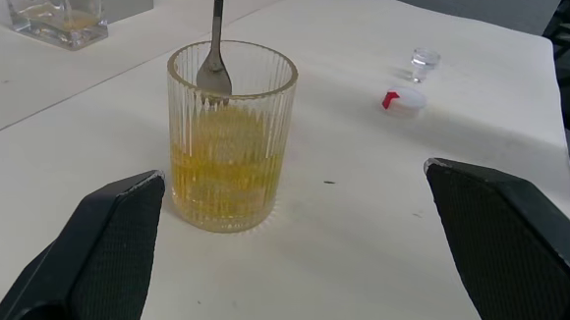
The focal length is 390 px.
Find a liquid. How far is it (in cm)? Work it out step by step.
Location: (226, 176)
Opposite edges: (173, 168), (280, 168)
Span in pixels = 280 - 173 = 107 px
True span ≈ 6.4 cm
Depth = focal length · true span / span in pixels = 390 · 6.4 / 107 = 23.3 cm
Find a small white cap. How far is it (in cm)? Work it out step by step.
Location: (405, 102)
Opposite edges: (384, 98), (425, 105)
Span in pixels = √((425 - 384)² + (105 - 98)²) = 42 px
True span ≈ 3.9 cm
Depth = focal length · true span / span in pixels = 390 · 3.9 / 42 = 36.2 cm
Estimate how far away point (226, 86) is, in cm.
22.4
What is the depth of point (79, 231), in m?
0.067
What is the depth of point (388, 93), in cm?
37.6
